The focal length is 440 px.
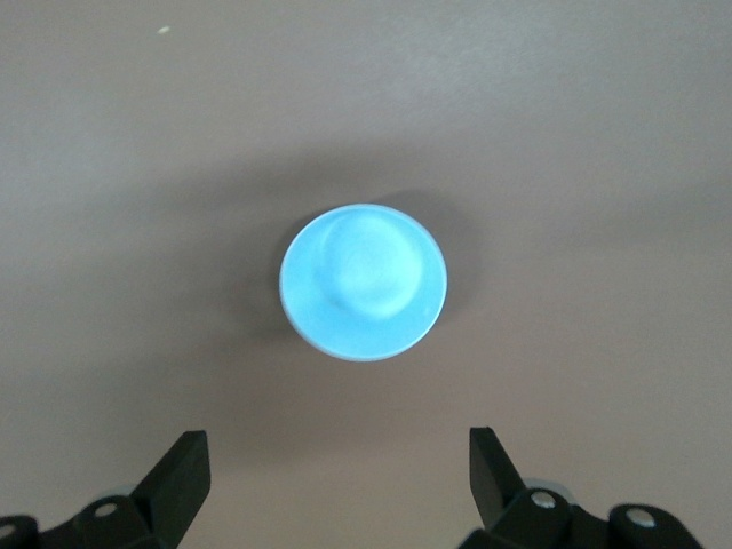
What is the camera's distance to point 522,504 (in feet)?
0.339

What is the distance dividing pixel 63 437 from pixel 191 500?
397 mm

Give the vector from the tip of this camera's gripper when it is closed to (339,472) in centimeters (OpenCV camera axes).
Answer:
(-1.9, 13.6, 27.6)

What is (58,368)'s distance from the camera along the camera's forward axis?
1.329 ft

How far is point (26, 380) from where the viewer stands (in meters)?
0.411

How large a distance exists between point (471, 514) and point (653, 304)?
0.273 m

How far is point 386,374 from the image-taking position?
15.73 inches

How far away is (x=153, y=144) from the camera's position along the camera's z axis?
333 millimetres

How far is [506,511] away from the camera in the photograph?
0.103 m

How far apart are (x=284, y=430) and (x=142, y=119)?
29.5cm

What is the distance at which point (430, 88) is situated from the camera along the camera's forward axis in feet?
1.035

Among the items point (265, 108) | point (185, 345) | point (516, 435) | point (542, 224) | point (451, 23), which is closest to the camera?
point (451, 23)

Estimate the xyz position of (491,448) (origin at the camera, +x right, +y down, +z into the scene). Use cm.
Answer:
(3.6, 5.1, 13.1)

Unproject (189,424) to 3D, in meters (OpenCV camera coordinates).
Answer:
(-0.173, 0.143, 0.423)

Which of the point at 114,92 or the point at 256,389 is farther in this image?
the point at 256,389

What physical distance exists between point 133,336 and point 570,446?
1.374 feet

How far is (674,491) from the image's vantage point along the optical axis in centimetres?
43.8

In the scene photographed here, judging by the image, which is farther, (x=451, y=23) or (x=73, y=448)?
(x=73, y=448)

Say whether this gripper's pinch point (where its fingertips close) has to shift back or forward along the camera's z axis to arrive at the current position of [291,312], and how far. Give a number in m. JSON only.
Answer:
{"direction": "forward", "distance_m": 0.182}

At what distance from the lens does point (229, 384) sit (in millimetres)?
406

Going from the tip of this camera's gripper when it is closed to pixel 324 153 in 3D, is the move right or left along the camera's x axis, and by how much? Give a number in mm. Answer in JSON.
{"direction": "left", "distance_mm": 23}

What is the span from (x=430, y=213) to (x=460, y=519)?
12.84 inches

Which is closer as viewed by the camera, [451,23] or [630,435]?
[451,23]

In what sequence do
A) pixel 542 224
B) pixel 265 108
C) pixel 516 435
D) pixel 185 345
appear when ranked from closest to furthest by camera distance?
pixel 265 108 → pixel 542 224 → pixel 185 345 → pixel 516 435

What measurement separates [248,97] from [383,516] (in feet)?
1.369

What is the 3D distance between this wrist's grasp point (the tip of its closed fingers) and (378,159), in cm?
22.6

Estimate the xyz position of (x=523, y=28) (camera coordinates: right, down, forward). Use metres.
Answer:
(0.106, -0.170, 0.300)
